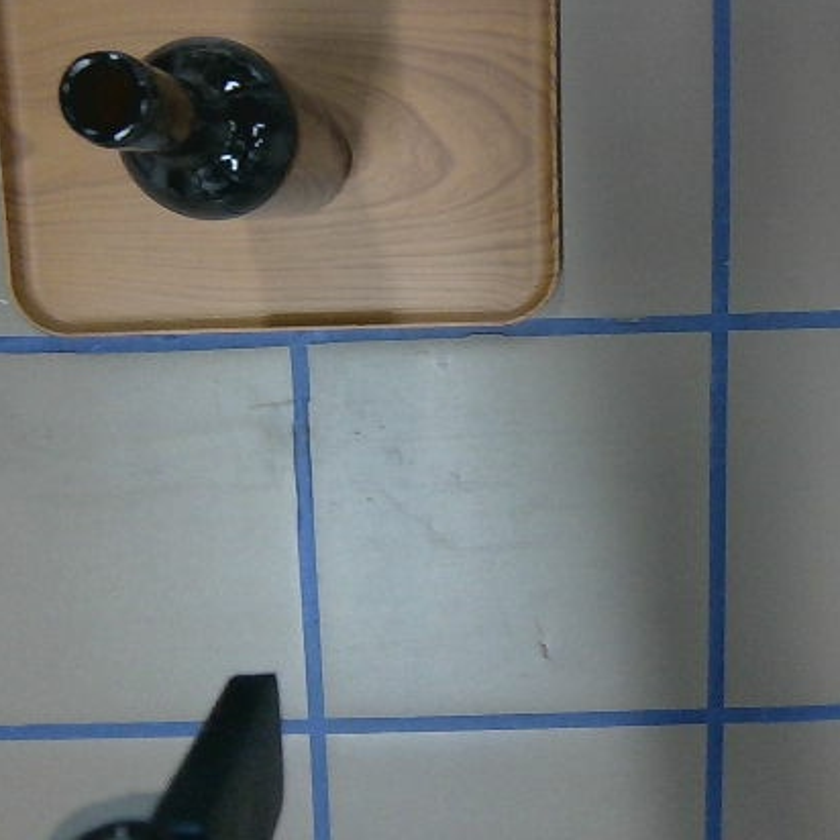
The side of the gripper that the tray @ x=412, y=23 is on is the left.
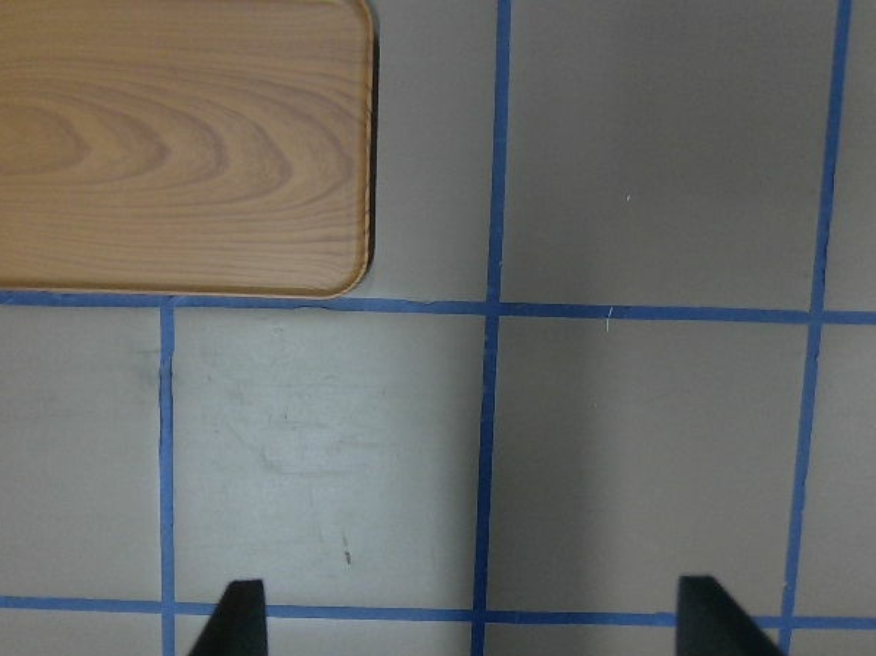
The side of the gripper that the tray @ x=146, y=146 is on is the left.
